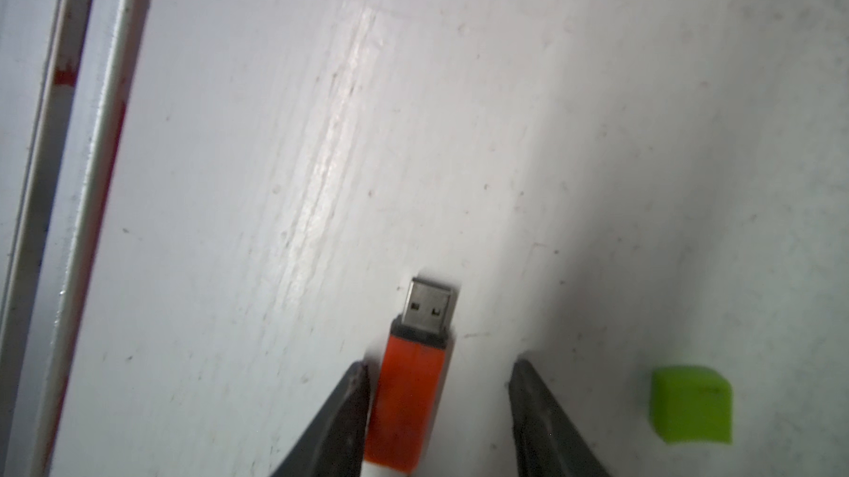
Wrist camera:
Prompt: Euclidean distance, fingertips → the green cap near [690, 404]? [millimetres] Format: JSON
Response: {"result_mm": 70}

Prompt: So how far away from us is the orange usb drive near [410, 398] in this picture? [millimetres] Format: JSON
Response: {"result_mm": 92}

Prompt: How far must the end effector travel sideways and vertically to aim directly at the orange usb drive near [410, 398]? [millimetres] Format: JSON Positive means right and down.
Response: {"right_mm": -9, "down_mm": 1}

